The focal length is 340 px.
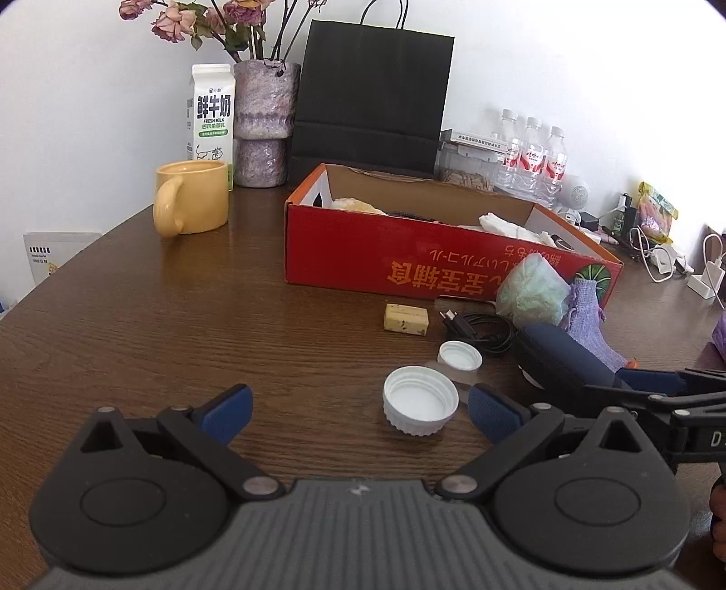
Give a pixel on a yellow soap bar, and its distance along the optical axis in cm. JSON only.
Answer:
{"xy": [405, 318], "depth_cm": 24.1}

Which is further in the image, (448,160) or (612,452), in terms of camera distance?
(448,160)

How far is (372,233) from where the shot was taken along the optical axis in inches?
10.04

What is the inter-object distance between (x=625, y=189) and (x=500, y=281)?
29.57 inches

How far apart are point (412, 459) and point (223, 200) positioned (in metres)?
0.36

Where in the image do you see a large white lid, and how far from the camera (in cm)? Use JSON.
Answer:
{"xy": [419, 406], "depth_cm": 16.9}

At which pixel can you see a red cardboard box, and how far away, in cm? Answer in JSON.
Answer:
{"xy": [408, 258], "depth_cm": 26.7}

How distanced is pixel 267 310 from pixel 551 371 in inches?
7.80

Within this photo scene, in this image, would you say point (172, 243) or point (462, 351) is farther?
point (172, 243)

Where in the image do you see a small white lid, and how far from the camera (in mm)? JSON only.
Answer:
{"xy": [459, 356], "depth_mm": 216}

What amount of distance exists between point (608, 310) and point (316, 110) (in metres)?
0.54

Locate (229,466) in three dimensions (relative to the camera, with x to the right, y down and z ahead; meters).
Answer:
(-0.029, 0.036, 0.065)

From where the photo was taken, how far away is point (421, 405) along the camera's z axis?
0.17m

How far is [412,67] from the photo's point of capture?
0.47 meters

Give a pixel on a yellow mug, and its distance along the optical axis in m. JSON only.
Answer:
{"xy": [190, 197], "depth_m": 0.336}

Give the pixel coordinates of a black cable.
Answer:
(480,328)

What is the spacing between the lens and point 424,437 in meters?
0.17

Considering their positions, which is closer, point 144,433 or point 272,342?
point 144,433

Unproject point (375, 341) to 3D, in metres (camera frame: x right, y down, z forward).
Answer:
(0.010, 0.026, 0.233)

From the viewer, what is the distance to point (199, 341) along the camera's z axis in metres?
0.21

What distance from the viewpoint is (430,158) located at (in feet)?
1.79

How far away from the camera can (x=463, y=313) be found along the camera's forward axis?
0.899ft

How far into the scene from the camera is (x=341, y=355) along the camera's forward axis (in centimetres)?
21.6
